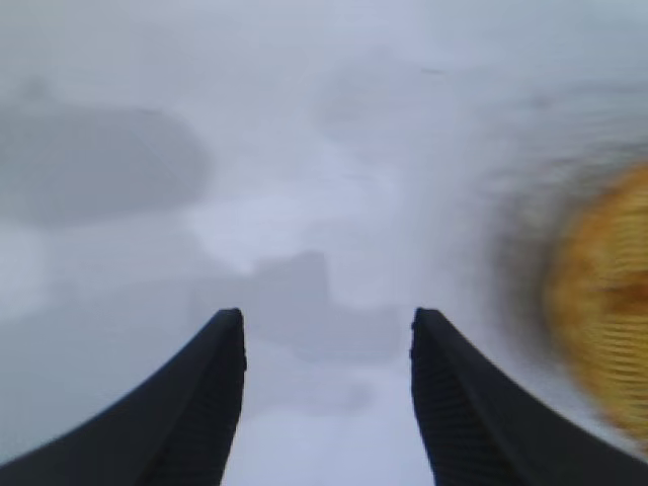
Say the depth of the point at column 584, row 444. 69 millimetres
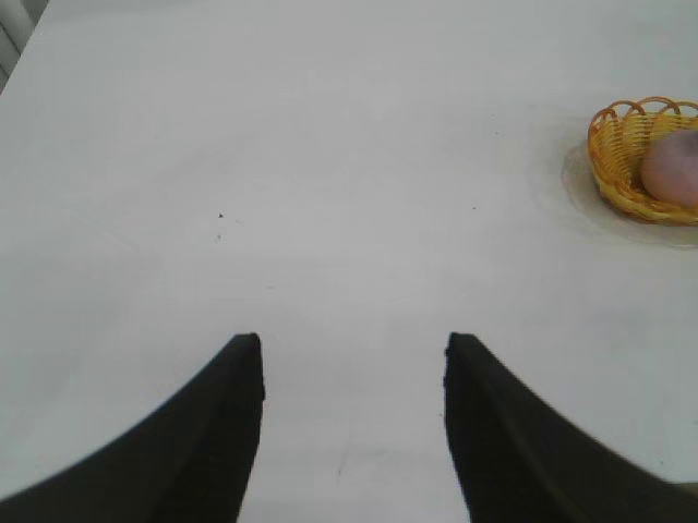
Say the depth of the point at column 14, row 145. 434 millimetres
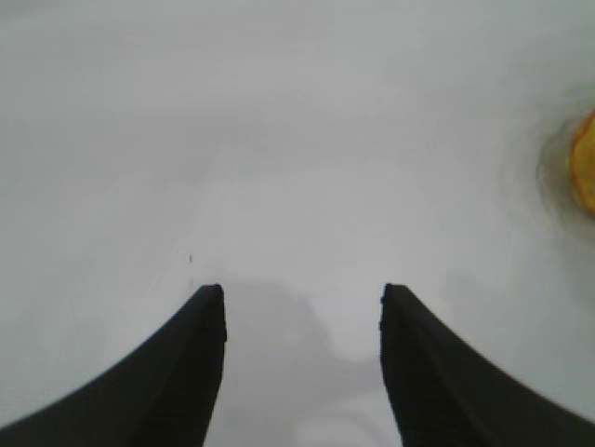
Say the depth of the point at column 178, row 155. 381 millimetres
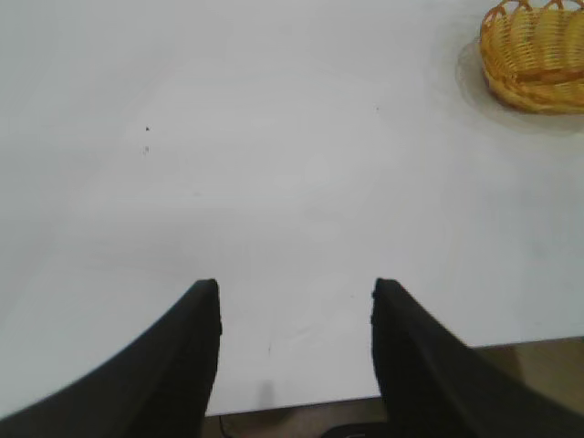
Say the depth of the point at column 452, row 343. 89 millimetres
